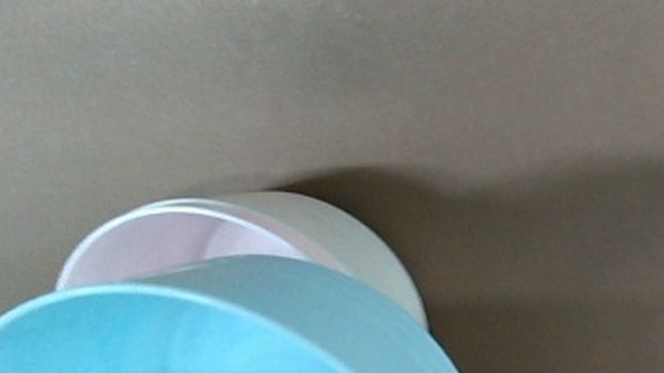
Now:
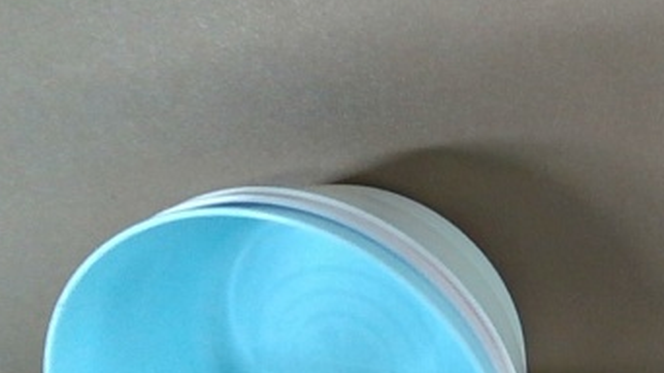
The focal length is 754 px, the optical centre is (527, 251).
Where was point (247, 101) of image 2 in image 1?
[213, 112]
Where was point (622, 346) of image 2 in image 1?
[516, 338]
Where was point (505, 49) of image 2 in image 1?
[429, 89]
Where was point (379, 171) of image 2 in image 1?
[321, 180]
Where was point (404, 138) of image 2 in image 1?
[343, 154]
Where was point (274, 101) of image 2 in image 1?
[236, 114]
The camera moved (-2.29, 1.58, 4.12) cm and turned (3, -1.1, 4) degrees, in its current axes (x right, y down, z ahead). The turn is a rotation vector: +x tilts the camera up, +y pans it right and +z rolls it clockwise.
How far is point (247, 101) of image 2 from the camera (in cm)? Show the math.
Match in image 1: (213, 112)
Lens distortion: small
Corrected for the turn = (213, 112) rotated by (-3, 1.1, -4) degrees = (225, 175)
Parallax in y = 175 − 101 = 74 px
Pixels from centre = 175 − 251 = -76 px
Depth = (focal length × move down − pixels from centre × move ahead) ÷ parallax = (754 × 1.58 − (-76) × 4.12) ÷ 74 = (1191.32 − (-313.12)) ÷ 74 = 1504.44 ÷ 74 = 20.3 cm
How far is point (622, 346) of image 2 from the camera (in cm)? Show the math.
Match in image 1: (516, 338)
Lens distortion: small
Corrected for the turn = (516, 338) rotated by (-3, 1.1, -4) degrees = (538, 378)
Parallax in x = 538 − 622 = -84 px
Pixels from centre = 538 − 527 = 11 px
Depth = (focal length × move right − pixels from centre × move ahead) ÷ parallax = (754 × (-2.29) − 11 × 4.12) ÷ (-84) = (-1726.66 − 45.32) ÷ (-84) = -1771.98 ÷ (-84) = 21.1 cm
